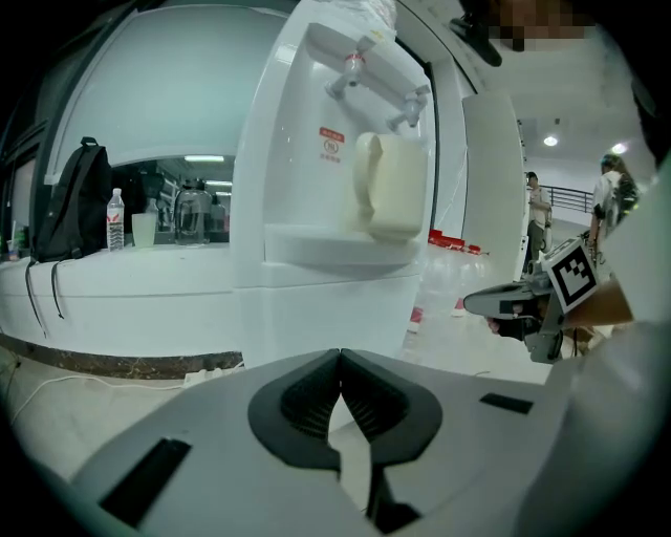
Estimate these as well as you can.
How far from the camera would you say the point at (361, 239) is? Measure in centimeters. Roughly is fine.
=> I'd estimate 14 centimeters.
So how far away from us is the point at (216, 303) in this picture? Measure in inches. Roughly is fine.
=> Looks like 14 inches.
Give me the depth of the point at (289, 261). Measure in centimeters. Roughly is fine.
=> Somewhere near 14 centimeters.
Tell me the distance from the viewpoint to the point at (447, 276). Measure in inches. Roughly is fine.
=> About 18 inches.
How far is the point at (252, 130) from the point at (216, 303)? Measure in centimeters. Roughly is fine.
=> Close to 41 centimeters.
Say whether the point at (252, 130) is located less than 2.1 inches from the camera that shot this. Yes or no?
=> No.
